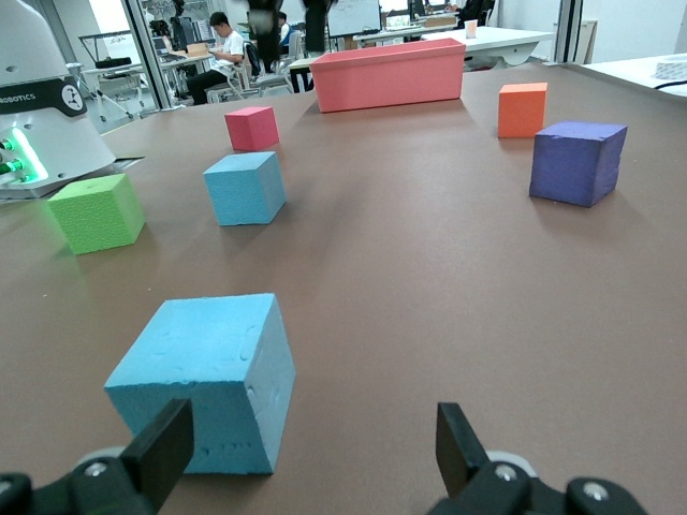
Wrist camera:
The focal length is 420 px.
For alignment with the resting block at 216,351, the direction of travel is left.
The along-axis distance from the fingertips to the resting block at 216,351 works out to 1.5 centimeters.
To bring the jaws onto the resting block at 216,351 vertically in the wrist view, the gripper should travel 1.9 centimeters up.
